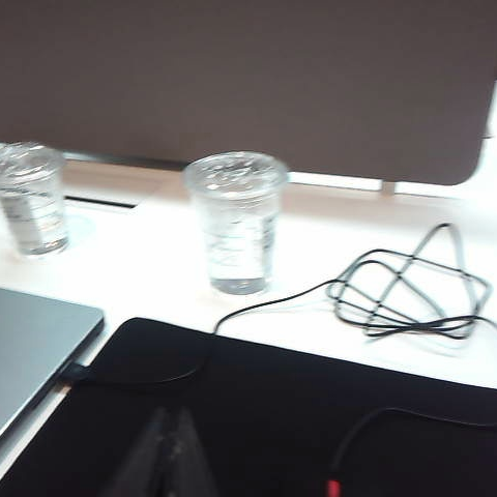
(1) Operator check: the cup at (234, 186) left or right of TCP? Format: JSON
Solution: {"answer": "right"}
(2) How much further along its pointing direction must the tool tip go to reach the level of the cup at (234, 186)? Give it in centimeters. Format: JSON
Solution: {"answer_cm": 30.5}
